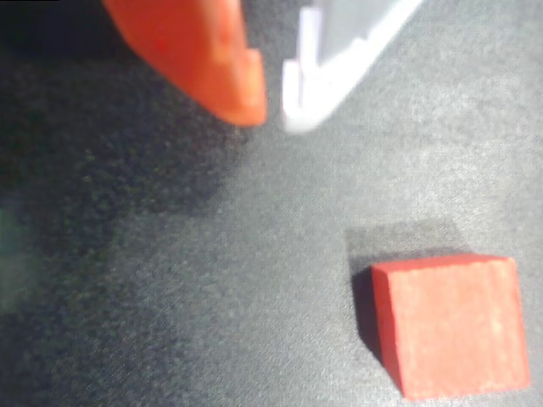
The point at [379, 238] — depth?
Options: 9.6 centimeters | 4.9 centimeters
9.6 centimeters
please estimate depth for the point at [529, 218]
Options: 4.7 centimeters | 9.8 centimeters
9.8 centimeters
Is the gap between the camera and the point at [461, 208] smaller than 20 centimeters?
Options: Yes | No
Yes
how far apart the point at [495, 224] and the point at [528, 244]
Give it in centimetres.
0.7 centimeters.
